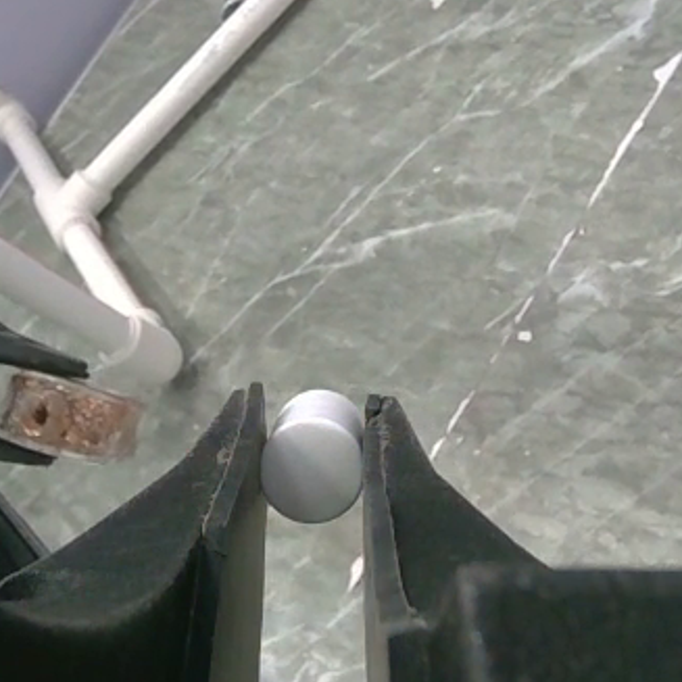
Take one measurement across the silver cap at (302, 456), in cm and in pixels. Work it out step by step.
True size: about 1.2 cm
Endpoints: (263, 455), (361, 459)
Apparent size = sqrt((361 - 263)^2 + (459 - 455)^2) = 98 px
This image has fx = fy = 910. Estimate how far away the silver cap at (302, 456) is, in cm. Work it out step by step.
Depth = focal length * true size / apparent size = 910 * 1.2 / 98 = 11.1 cm
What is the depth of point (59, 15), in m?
0.823
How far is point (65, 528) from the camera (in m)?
0.566
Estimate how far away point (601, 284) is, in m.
0.446
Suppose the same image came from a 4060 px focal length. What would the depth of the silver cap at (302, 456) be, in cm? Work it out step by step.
Depth = focal length * true size / apparent size = 4060 * 1.2 / 98 = 49.7 cm
